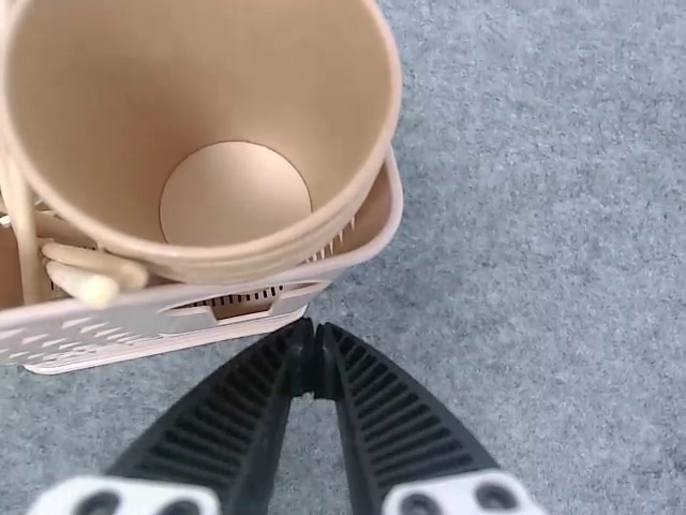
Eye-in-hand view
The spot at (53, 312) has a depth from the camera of 11.1 cm.
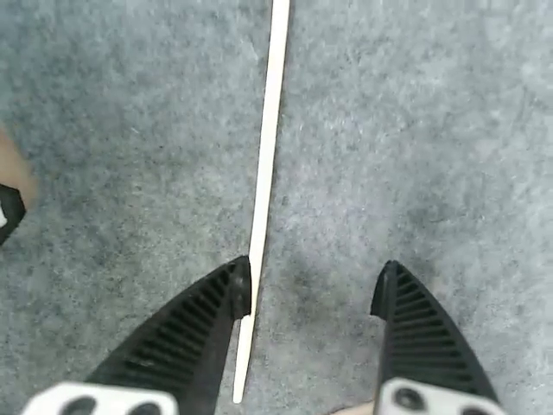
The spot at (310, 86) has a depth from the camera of 16.5 cm.
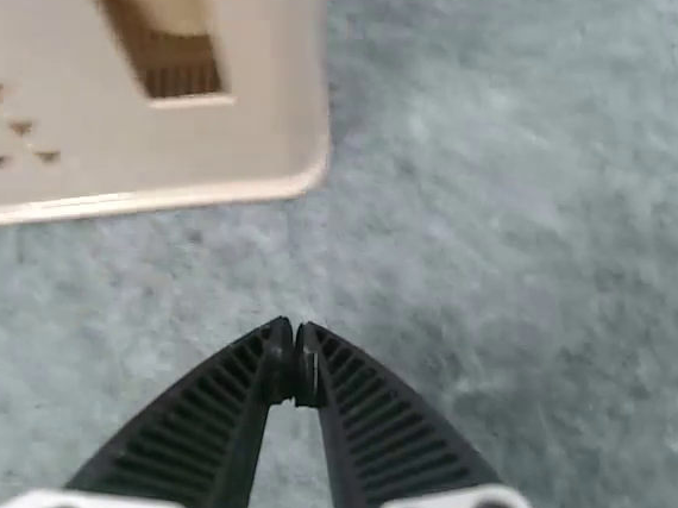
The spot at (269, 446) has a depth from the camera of 16.5 cm.
